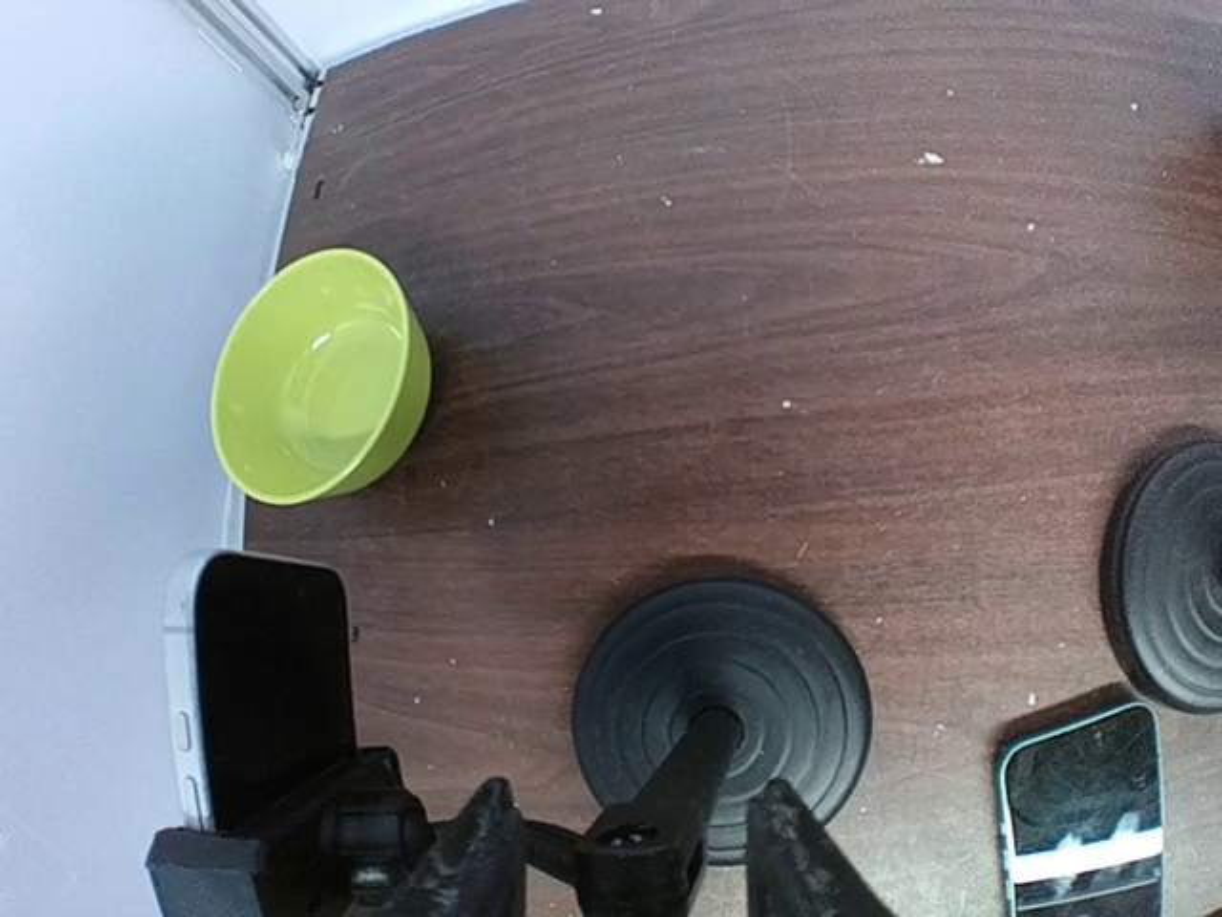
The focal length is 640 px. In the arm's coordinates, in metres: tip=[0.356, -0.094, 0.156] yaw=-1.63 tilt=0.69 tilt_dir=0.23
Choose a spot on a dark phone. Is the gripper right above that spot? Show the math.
Dark phone: pixel (1083, 782)
Going straight down, the gripper lands at: (713, 715)
Error right in the image ~ 0.144 m
Error up in the image ~ -0.039 m
Image right, in the arm's axes = (cos(yaw), sin(yaw)) = (cos(-1.63), sin(-1.63)) = (-0.059, -0.998)
Image up, in the arm's axes = (-sin(yaw), cos(yaw)) = (0.998, -0.059)
Move = error right * image right + error up * image up = 0.144 * (-0.059, -0.998) + (-0.039) * (0.998, -0.059) = (-0.047, -0.141) m
Goal = tip + move = (0.356, -0.094) + (-0.047, -0.141) = (0.309, -0.235) m
Distance to move = sqrt((-0.047)**2 + (-0.141)**2) = 0.149 m
Lined up (within 0.02 m)? 0.149 >= 0.02, so no
